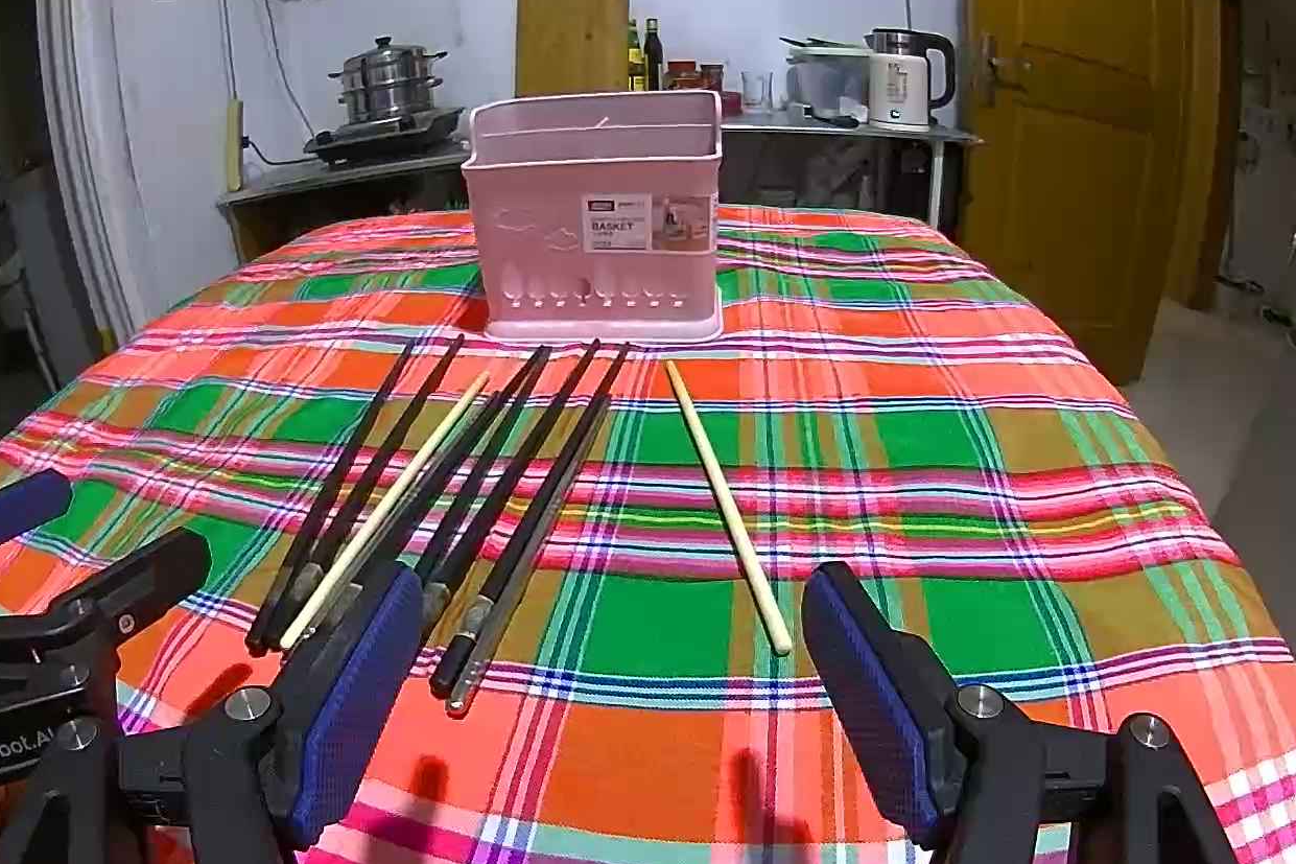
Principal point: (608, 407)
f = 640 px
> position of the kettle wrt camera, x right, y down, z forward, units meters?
(0.644, -0.698, 1.186)
